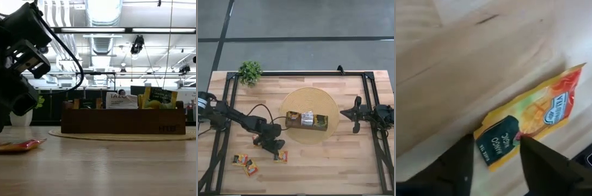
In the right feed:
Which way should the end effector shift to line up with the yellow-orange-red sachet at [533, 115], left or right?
right

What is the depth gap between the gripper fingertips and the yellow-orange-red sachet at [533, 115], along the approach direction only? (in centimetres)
1.2 cm

